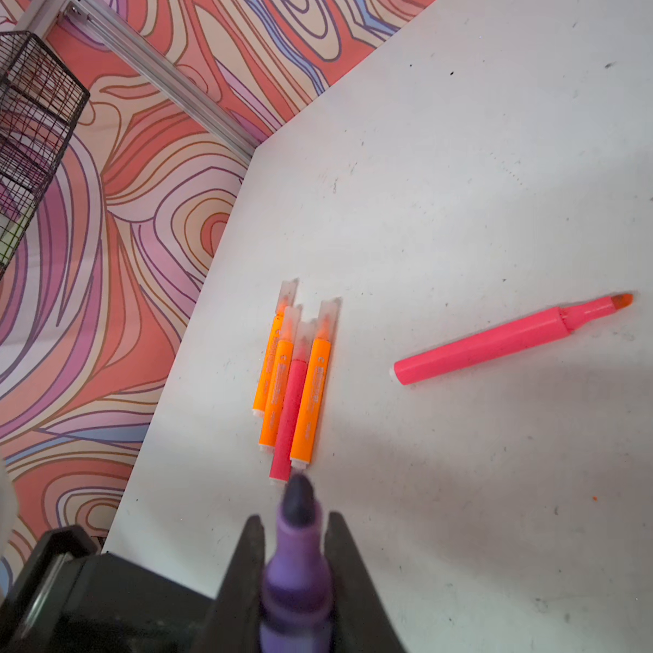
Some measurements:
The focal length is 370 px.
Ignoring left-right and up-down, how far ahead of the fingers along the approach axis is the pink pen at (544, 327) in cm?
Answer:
9.6
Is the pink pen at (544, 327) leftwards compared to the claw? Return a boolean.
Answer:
False
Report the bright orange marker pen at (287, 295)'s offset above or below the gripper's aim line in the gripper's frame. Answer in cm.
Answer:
down by 6.3
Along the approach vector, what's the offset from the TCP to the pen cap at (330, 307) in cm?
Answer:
24.1
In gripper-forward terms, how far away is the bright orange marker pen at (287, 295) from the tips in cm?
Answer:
30.2
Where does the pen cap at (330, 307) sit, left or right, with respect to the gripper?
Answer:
right
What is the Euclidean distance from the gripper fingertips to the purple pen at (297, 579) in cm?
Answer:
3.2
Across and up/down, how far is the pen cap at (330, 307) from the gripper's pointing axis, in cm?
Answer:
right by 4.1, then down by 4.8
